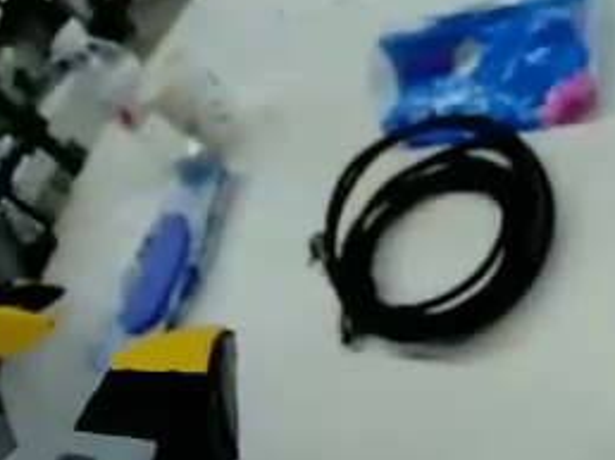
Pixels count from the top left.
Report the point-to-point distance between the point at [201, 358] and the point at [597, 458]. (Unit: meters) Roughly is fine. Answer: approximately 0.13 m
I want to know how far the point at [268, 184] is from the point at [525, 132]. (Unit: meters) Roughly is fine. Answer: approximately 0.20 m
hey which is further back, the point at [201, 358] or the point at [537, 411] Answer: the point at [537, 411]
Do you think the point at [556, 358] or the point at [597, 458] is closer to the camera? Answer: the point at [597, 458]
So which is further, the point at [525, 132] or the point at [268, 184]? Answer: the point at [268, 184]
How much distance separates the camera from the point at [151, 94] (meters)? Roughly is fine. Answer: approximately 0.43 m
How long would a straight line from the point at [537, 411] to the point at [556, 358] be (meters)? Roughly is fine. Answer: approximately 0.02 m
